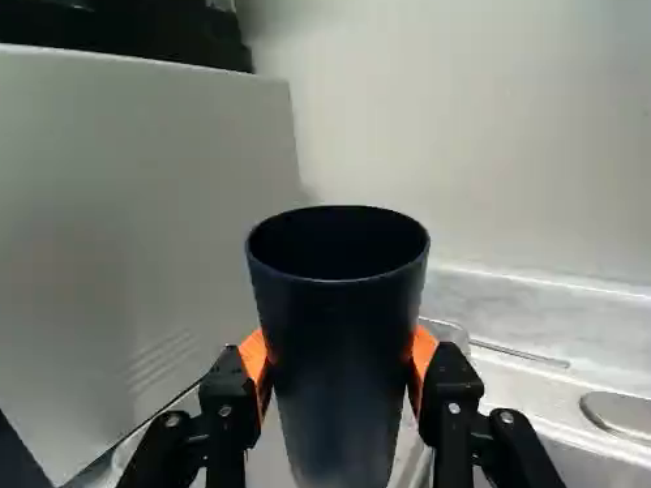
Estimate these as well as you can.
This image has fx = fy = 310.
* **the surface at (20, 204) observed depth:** 19.7 centimeters
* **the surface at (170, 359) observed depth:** 29.0 centimeters
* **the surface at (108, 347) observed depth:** 24.5 centimeters
